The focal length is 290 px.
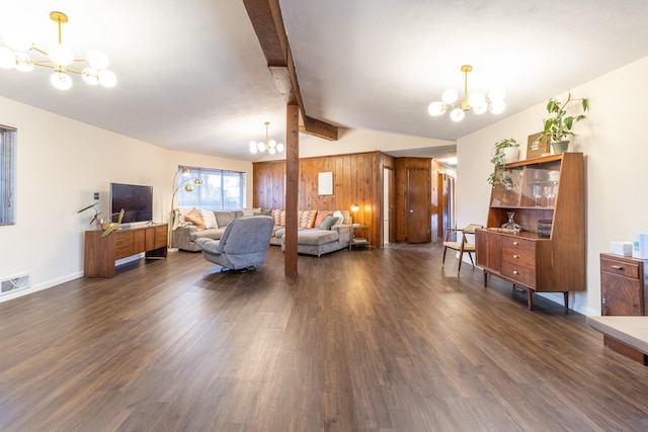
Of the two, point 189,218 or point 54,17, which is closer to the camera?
point 54,17

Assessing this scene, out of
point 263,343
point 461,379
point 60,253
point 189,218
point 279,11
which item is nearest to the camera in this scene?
point 461,379

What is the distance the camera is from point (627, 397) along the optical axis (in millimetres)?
1693

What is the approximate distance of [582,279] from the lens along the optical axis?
9.86 ft

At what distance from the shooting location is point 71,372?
193cm

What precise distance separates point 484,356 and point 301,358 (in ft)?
4.51

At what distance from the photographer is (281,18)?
2910 millimetres

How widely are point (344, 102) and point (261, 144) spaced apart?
2.18 meters

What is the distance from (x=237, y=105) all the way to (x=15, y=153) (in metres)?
3.01

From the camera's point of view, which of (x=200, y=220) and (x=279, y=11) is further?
(x=200, y=220)

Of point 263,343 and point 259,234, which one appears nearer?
point 263,343

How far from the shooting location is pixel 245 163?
29.8 feet

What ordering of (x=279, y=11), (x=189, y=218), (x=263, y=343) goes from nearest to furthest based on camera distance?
1. (x=263, y=343)
2. (x=279, y=11)
3. (x=189, y=218)

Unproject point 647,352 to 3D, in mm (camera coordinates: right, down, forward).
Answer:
(1306, 552, 1160)

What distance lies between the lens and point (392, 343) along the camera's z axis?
93.0 inches

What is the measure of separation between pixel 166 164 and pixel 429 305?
6671mm

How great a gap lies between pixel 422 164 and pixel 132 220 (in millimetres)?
7338

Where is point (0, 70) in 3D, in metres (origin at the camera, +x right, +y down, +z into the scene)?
(-3.30, -1.49, 2.93)

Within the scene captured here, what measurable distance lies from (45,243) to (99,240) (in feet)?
2.03

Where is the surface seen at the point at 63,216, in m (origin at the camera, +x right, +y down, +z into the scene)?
(-3.74, 0.00, 4.12)

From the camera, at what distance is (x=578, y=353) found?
2197 mm

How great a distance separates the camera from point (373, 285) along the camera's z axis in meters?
4.07

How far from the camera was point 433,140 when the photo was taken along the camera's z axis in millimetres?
6871
